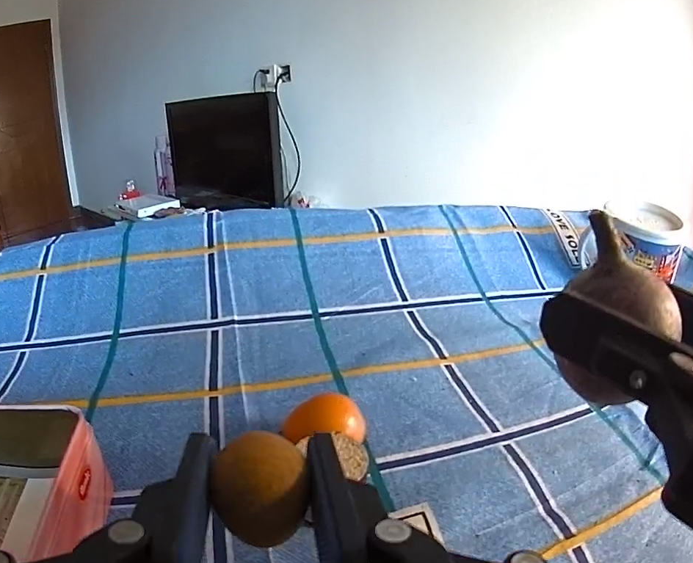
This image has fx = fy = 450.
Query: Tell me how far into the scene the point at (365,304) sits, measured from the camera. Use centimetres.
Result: around 36.5cm
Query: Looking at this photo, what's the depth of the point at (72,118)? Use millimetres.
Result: around 3415mm
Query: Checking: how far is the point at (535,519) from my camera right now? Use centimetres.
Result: around 17.9cm
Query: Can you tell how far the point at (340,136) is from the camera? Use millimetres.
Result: around 1576mm
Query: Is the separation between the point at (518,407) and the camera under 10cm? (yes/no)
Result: no
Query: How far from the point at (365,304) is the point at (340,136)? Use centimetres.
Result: around 132.8cm
